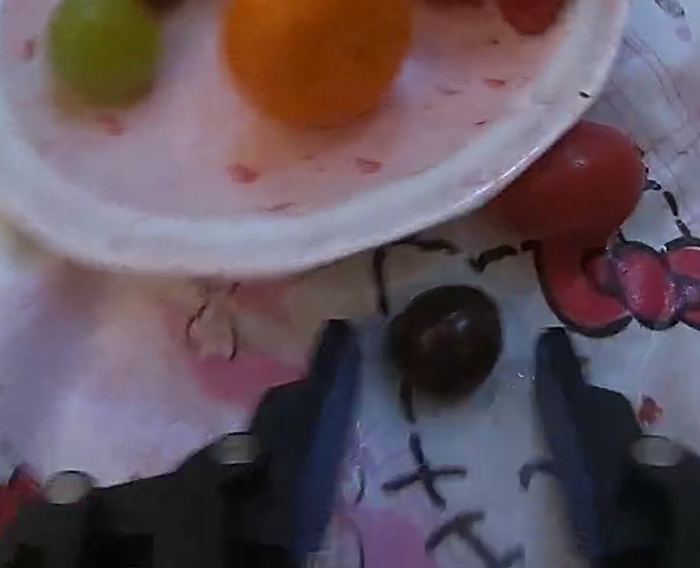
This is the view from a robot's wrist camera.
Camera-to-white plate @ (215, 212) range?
About 12.2 centimetres

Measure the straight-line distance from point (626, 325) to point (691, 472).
About 5.7 centimetres

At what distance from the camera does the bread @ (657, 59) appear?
Bread not visible

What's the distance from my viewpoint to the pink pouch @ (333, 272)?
No pink pouch in this image

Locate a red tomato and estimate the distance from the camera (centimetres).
(573, 181), 11.5 centimetres

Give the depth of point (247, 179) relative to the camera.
About 13.3 centimetres

